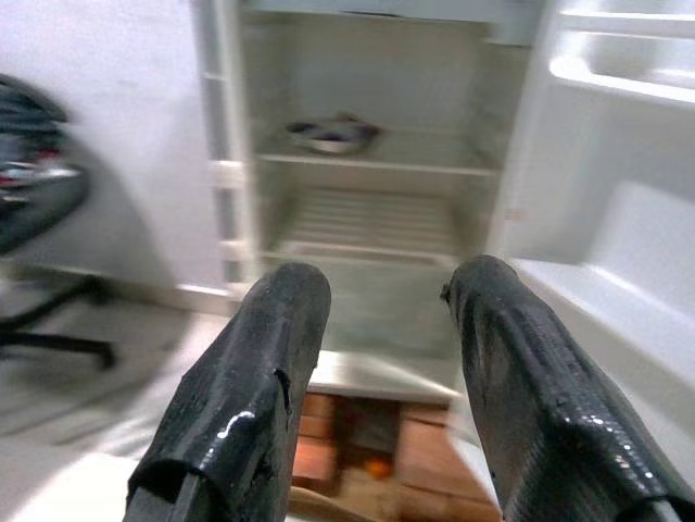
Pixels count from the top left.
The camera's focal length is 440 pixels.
Operator: What is the distance between the camera and pixel (611, 87)?
Robot: Approx. 14.2 inches
Operator: Who's closer to the camera, pixel (685, 223) or pixel (514, 285)?
Robot: Pixel (514, 285)
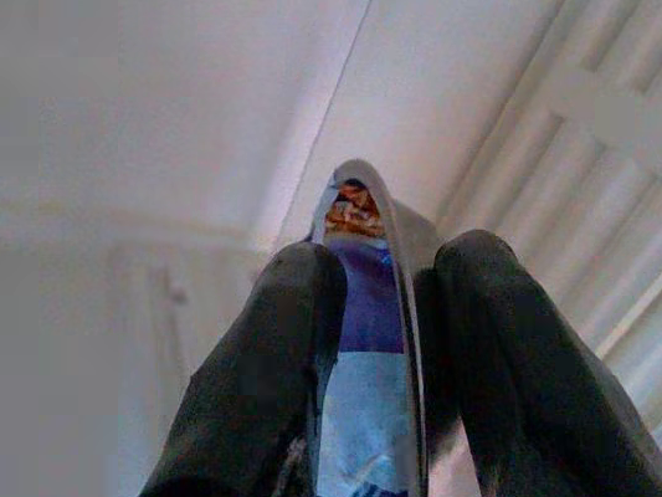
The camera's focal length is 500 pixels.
Operator: What is the distance between the camera and pixel (349, 128)?
Robot: Approx. 10.1 inches
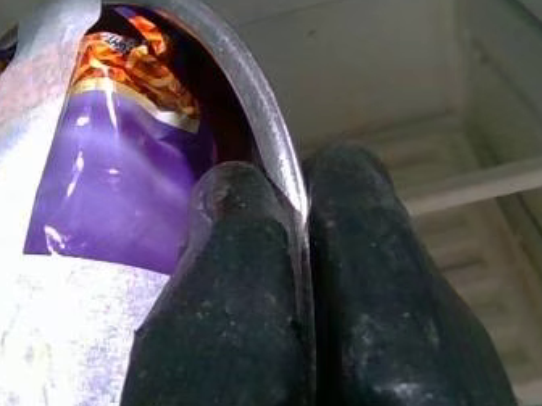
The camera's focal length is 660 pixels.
Operator: What is the distance between the camera and pixel (500, 152)?
Robot: Approx. 18.4 inches
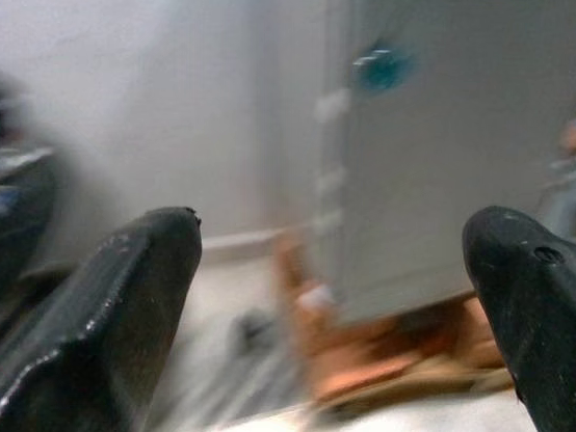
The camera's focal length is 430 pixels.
Operator: What is the distance between the camera and pixel (52, 176)?
Robot: Approx. 32.4 inches
